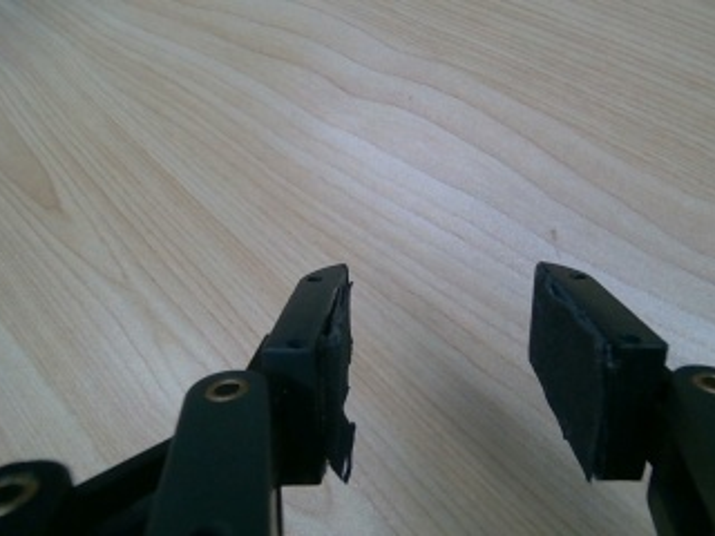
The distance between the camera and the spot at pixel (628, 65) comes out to 0.166 metres.
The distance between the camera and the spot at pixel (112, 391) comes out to 0.159 metres.
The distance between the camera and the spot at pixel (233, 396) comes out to 0.068 metres.
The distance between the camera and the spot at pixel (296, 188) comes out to 0.176 metres.
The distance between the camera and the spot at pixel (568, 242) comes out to 0.145 metres.
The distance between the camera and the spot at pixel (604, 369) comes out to 0.067 metres.
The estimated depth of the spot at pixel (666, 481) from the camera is 0.062 metres.
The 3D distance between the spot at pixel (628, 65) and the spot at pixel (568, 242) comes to 0.076 metres.
